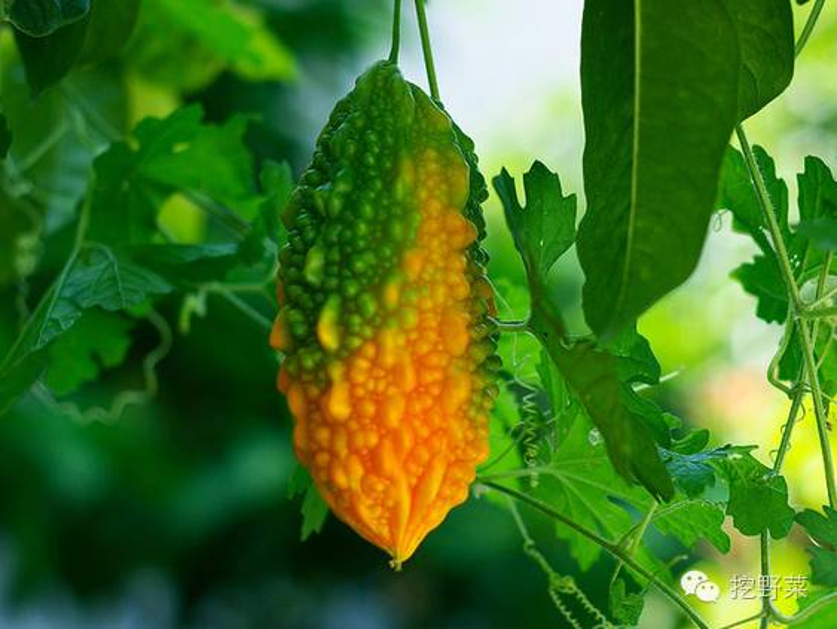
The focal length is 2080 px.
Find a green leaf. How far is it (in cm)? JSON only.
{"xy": [547, 326], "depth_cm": 49.9}
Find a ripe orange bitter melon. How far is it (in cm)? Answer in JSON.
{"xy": [387, 315], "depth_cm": 52.0}
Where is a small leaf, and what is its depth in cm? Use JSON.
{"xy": [171, 173], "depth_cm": 71.9}
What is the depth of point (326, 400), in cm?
52.0
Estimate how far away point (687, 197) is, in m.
0.48
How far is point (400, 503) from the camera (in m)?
0.52
